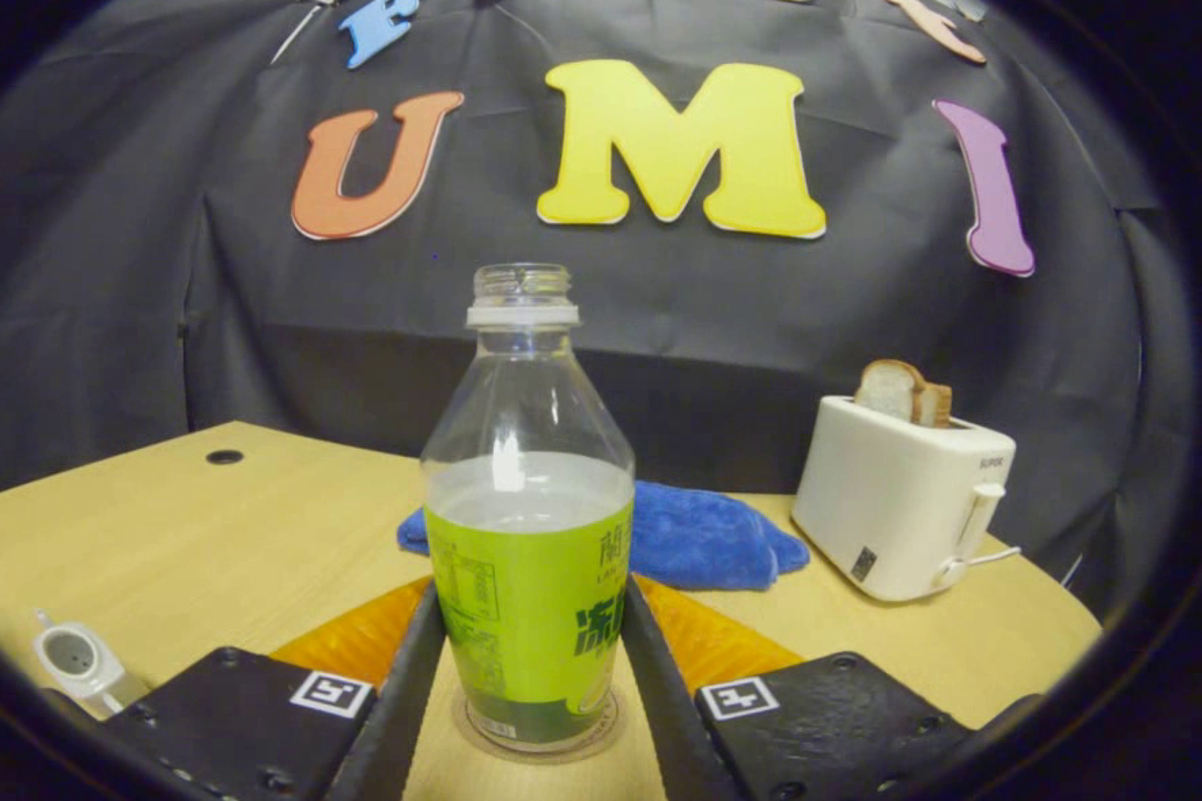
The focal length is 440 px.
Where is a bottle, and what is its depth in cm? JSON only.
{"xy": [529, 458], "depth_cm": 10.5}
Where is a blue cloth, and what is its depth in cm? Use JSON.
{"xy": [710, 547], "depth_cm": 31.9}
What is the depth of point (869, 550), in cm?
25.8
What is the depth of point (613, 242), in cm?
49.2
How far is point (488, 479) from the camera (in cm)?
10.2
